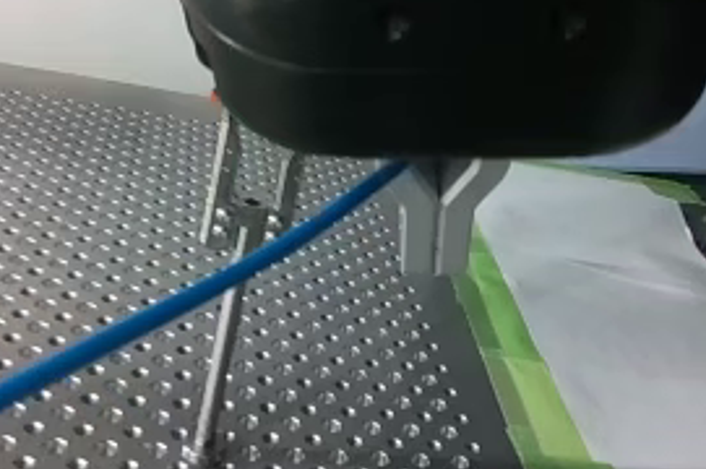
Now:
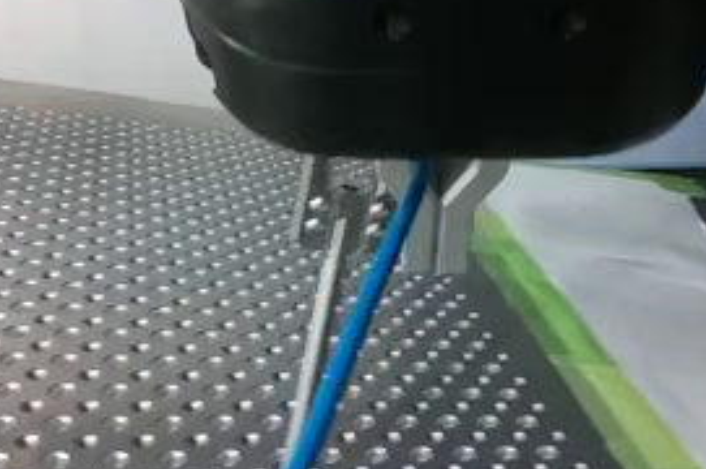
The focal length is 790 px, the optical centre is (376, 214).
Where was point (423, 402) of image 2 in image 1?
[347, 382]
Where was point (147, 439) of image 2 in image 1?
[94, 397]
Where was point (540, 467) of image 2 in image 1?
[437, 444]
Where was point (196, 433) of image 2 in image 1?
[137, 395]
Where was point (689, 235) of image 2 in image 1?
[669, 241]
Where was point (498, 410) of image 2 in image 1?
[415, 393]
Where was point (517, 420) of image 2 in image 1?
[430, 403]
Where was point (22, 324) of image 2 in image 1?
[8, 294]
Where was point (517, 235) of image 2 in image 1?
[485, 234]
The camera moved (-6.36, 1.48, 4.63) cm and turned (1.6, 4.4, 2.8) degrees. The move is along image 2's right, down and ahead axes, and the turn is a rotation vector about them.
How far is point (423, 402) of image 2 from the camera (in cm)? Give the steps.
In image 1: (347, 382)
Lens distortion: small
Without the rotation = (347, 382) rotated by (-1.6, -4.4, -2.8) degrees = (295, 409)
Shift in x = 295 − 423 = -128 px
Pixels from centre = 295 − 376 = -81 px
Depth = (focal length × move right − pixels from centre × move ahead) / shift = (790 × (-6.36) − (-81) × 4.63) / (-128) = (-5024.4 − (-375.03)) / (-128) = -4649.37 / (-128) = 36.3 cm
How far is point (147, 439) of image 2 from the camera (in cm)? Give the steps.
In image 1: (94, 397)
Lens distortion: small
Without the rotation = (94, 397) rotated by (-1.6, -4.4, -2.8) degrees = (32, 442)
Shift in x = 32 − 147 = -115 px
Pixels from centre = 32 − 376 = -344 px
Depth = (focal length × move right − pixels from centre × move ahead) / shift = (790 × (-6.36) − (-344) × 4.63) / (-115) = (-5024.4 − (-1592.72)) / (-115) = -3431.68 / (-115) = 29.8 cm
